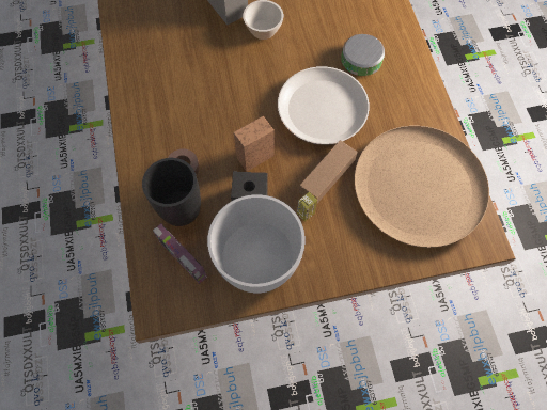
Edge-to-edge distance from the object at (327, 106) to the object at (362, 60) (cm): 1.8
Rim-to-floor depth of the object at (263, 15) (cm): 3.8
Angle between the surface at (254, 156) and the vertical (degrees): 0
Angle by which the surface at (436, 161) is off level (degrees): 0
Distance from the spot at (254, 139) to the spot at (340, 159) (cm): 16.7
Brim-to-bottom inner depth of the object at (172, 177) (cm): 10.8
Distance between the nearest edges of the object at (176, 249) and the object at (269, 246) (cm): 1.9
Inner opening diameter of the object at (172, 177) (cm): 7.9
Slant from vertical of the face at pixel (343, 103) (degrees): 90
